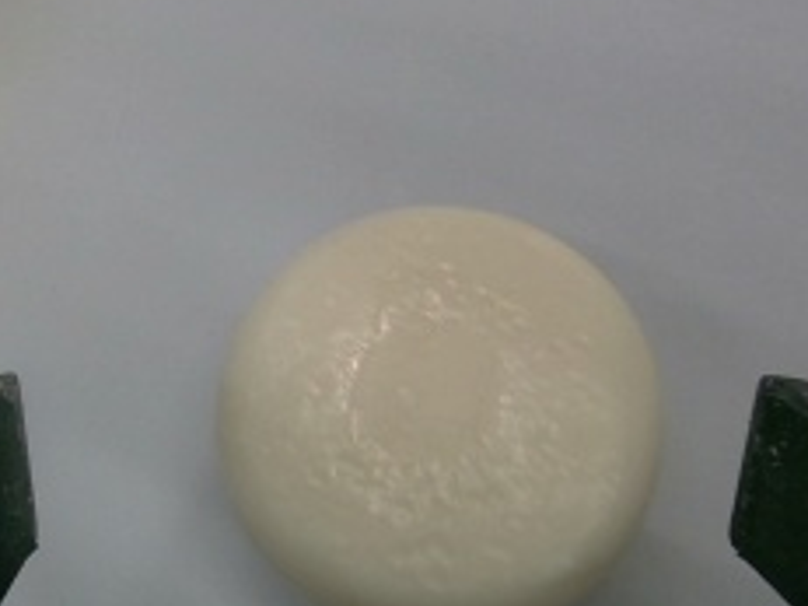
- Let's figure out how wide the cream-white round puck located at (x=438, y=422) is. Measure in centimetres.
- 6.1 cm
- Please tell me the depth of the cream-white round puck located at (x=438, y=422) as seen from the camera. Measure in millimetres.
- 102 mm
